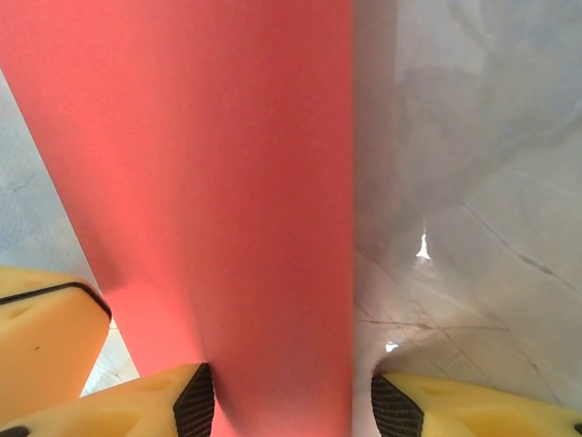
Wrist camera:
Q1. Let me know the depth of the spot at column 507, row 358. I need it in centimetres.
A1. 7.0 cm from the camera.

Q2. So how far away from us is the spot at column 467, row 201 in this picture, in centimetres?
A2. The depth is 6.0 cm.

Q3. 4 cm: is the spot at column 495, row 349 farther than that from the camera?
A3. Yes.

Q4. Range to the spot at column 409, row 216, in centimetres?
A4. Close to 6.6 cm.

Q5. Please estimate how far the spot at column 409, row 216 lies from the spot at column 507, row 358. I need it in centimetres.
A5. That's roughly 3.2 cm.

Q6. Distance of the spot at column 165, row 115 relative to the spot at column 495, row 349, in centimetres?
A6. Somewhere around 7.2 cm.

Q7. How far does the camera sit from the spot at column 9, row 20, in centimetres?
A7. The depth is 8.4 cm.

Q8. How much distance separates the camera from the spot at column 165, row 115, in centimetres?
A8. The camera is 7.3 cm from the spot at column 165, row 115.

